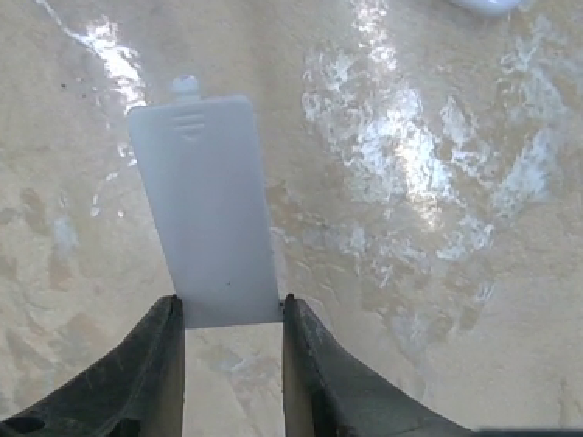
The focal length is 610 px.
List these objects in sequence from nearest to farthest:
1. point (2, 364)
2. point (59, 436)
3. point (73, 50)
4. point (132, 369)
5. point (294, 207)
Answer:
1. point (59, 436)
2. point (132, 369)
3. point (73, 50)
4. point (294, 207)
5. point (2, 364)

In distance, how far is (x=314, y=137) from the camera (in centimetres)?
21.5

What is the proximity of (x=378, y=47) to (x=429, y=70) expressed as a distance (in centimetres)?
1.9

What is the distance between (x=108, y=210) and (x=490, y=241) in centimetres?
14.2

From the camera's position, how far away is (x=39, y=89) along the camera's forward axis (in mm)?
204

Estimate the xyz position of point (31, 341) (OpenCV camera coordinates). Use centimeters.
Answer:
(-10.7, 5.0, 24.2)

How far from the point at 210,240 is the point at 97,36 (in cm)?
10.3

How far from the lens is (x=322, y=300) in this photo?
0.787 feet

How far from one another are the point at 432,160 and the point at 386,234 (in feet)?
0.103

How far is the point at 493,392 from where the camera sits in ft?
0.853

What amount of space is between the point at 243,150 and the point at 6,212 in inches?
5.48

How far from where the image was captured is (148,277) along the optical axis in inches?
9.18

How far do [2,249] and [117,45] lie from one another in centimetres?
9.1

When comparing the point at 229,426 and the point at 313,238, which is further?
the point at 229,426

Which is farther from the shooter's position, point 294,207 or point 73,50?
point 294,207

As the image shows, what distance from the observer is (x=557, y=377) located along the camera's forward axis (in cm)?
25.8

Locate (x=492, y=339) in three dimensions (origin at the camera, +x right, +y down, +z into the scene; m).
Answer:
(0.080, 0.049, 0.250)

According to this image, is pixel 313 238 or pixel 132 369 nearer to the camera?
pixel 132 369

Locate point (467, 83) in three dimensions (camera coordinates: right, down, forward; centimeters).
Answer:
(5.8, -4.5, 21.1)

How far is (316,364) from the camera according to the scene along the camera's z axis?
98 mm

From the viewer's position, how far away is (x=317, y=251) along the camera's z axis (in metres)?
0.232

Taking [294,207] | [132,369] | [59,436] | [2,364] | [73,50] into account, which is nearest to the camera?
[59,436]

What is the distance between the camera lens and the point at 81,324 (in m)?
0.240
